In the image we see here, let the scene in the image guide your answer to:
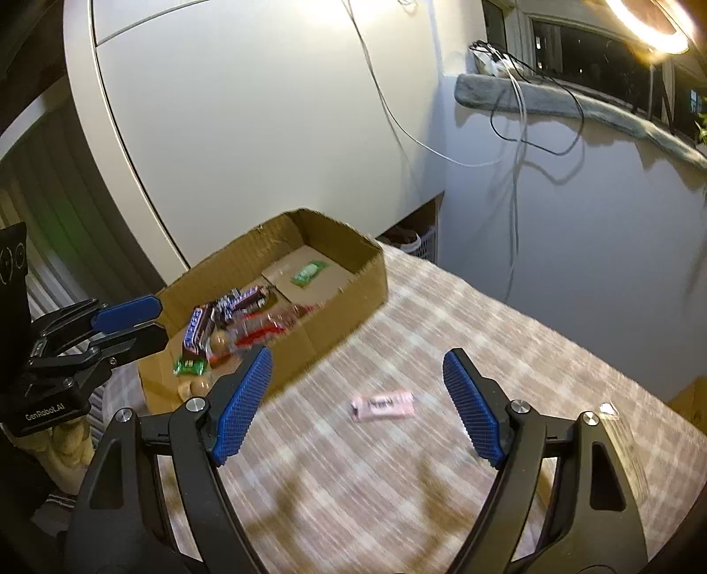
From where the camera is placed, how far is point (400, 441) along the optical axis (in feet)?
0.592

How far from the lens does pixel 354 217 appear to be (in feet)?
1.703

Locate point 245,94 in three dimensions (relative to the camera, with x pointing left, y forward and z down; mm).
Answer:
(143, 275, -242)

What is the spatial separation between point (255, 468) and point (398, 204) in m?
0.559

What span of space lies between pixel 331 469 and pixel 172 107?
15.97 inches

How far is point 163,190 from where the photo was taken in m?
0.263

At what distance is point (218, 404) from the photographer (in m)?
0.073

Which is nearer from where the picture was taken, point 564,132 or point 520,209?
point 564,132

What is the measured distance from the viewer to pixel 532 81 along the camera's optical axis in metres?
0.349

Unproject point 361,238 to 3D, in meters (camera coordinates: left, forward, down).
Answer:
(-0.007, 0.270, -0.040)

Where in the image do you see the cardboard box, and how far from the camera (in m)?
(335, 304), 0.222 m

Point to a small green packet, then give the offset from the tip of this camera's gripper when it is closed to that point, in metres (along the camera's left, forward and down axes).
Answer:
(308, 273), offset (0.057, 0.193, -0.044)

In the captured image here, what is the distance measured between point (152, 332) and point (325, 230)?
0.234m

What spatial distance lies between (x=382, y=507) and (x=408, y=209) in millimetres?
589

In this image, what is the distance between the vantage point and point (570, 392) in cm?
16.8

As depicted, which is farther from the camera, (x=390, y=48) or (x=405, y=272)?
(x=390, y=48)

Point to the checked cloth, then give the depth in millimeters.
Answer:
(507, 353), 213 millimeters

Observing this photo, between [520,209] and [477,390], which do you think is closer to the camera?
[477,390]

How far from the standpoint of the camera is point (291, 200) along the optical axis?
407 mm

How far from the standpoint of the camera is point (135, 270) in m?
0.370

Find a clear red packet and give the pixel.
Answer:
(264, 324)
